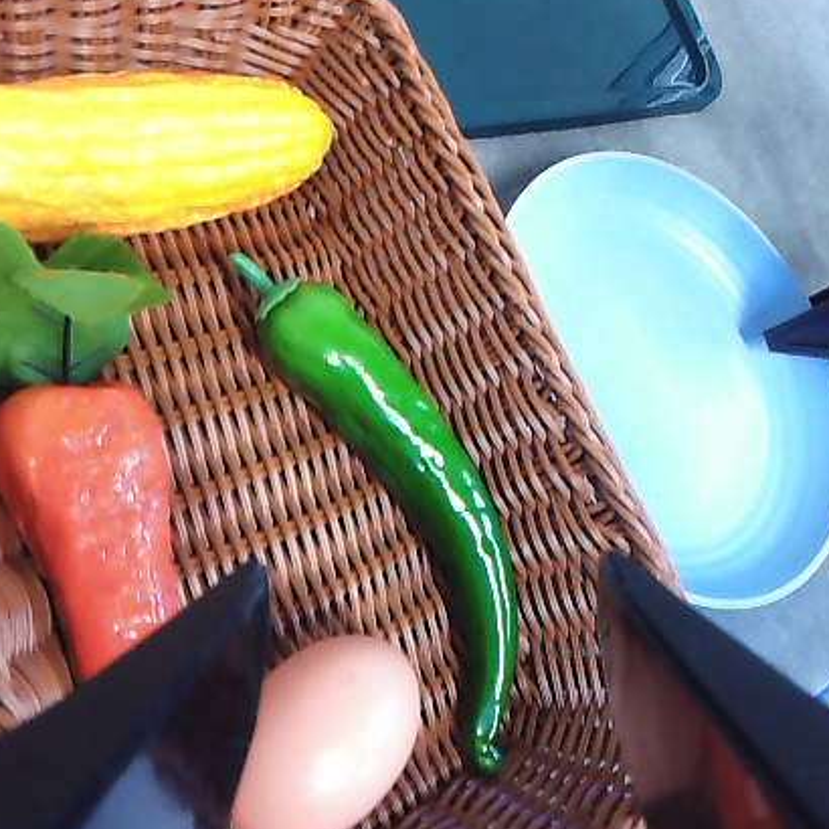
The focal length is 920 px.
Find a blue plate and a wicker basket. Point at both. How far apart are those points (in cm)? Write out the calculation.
Blue plate: pixel (696, 403), depth ≈ 42.4 cm
Wicker basket: pixel (379, 138), depth ≈ 32.6 cm
Difference in the image plane ≈ 17.1 cm
Depth difference = 42.4 − 32.6 = 9.8 cm
Straight-line distance = √(difference in the image plane² + depth difference²) = √(17.1² + 9.8²) = 19.7 cm
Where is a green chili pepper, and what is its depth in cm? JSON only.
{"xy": [397, 437], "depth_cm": 29.2}
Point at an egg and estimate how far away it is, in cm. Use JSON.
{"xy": [324, 741], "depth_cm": 23.8}
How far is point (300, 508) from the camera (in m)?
0.30
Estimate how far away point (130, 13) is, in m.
0.28
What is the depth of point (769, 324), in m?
0.46
